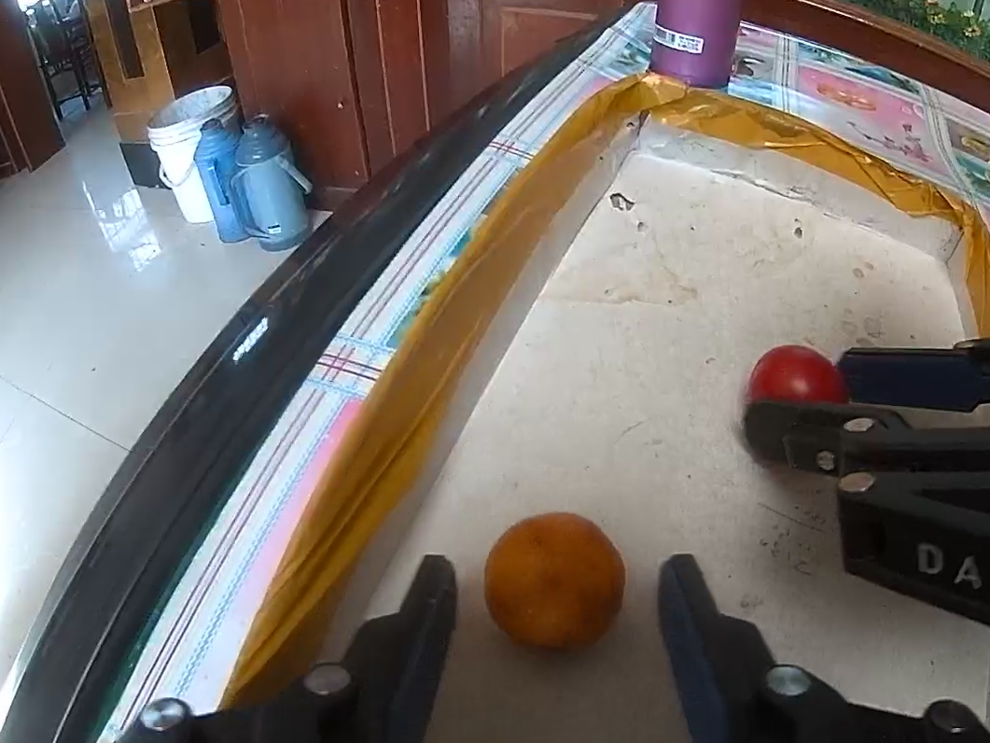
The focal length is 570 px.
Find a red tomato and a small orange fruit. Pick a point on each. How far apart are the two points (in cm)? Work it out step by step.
Red tomato: pixel (788, 374), depth ≈ 15.7 cm
Small orange fruit: pixel (555, 577), depth ≈ 11.2 cm
Gap across the image ≈ 8.2 cm
Depth gap = 15.7 - 11.2 = 4.5 cm
Total distance = √(gap across the image² + depth gap²) = √(8.2² + 4.5²) = 9.4 cm
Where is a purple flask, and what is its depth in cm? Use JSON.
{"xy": [695, 46], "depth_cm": 33.2}
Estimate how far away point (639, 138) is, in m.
0.25
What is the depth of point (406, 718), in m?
0.07
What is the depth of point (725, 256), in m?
0.22
